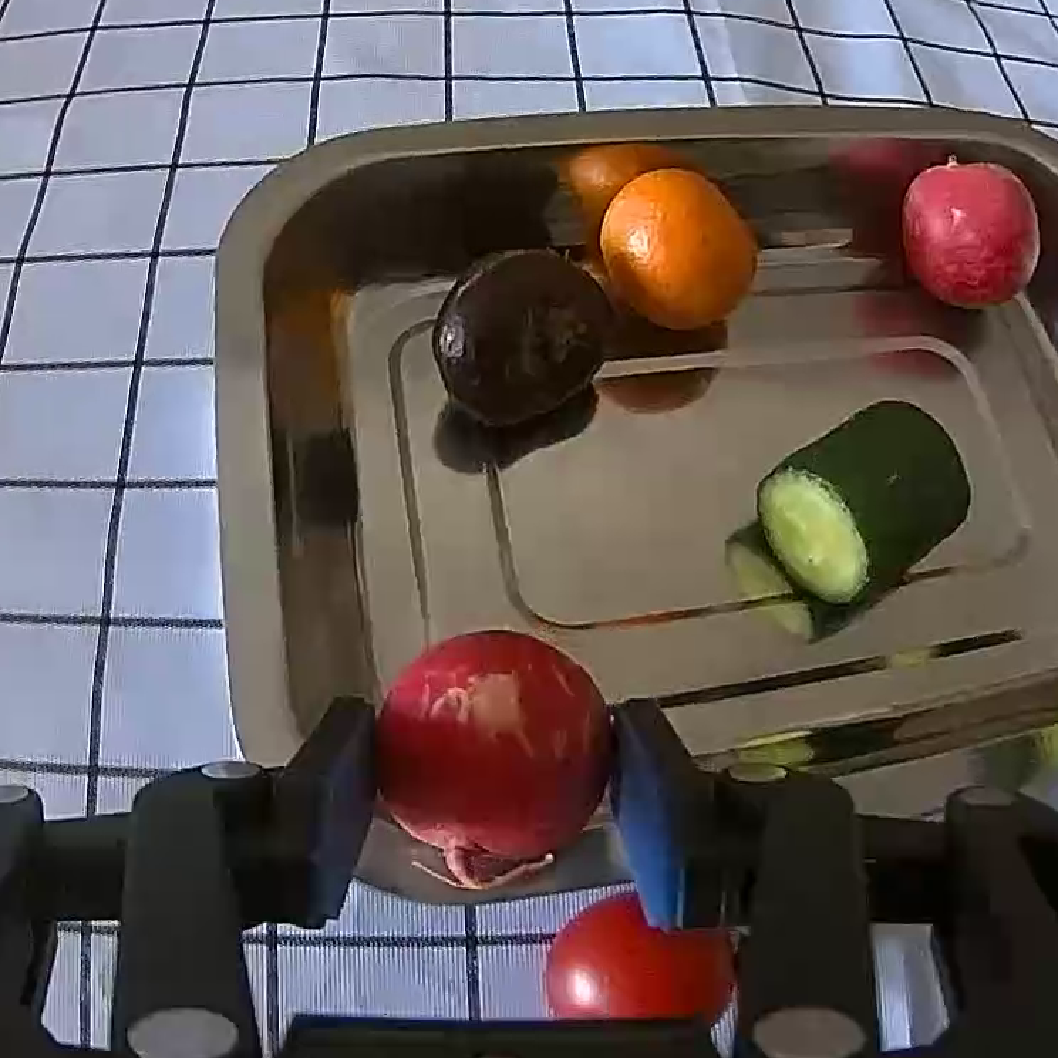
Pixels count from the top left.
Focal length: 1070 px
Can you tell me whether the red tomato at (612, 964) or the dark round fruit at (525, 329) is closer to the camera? red tomato
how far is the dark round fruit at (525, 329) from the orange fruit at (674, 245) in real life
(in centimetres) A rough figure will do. 4
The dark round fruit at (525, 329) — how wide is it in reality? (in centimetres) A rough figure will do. 4
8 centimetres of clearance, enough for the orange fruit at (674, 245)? yes
